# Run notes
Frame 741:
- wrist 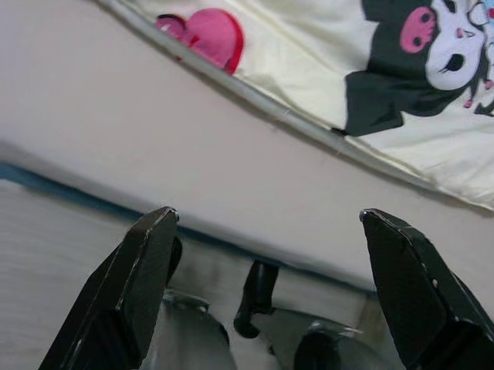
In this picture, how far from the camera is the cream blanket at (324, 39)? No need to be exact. 281 millimeters
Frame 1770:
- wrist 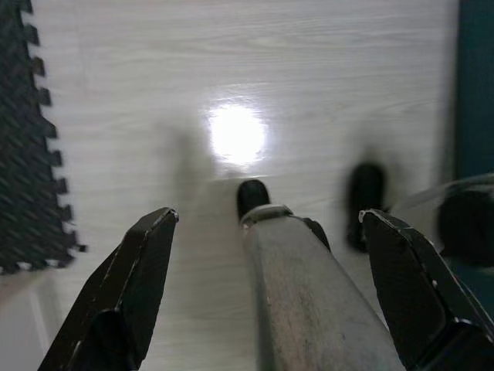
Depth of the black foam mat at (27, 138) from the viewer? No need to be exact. 552 millimeters
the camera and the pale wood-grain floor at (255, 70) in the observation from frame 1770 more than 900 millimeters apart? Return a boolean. False
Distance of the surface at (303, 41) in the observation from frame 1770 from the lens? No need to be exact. 600 millimeters
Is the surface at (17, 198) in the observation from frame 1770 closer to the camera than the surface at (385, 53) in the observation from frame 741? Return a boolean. False
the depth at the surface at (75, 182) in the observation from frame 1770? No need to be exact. 605 millimeters
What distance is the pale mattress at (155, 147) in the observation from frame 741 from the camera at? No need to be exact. 284 millimeters
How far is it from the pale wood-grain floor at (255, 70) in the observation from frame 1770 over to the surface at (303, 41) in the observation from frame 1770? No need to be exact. 109 millimeters
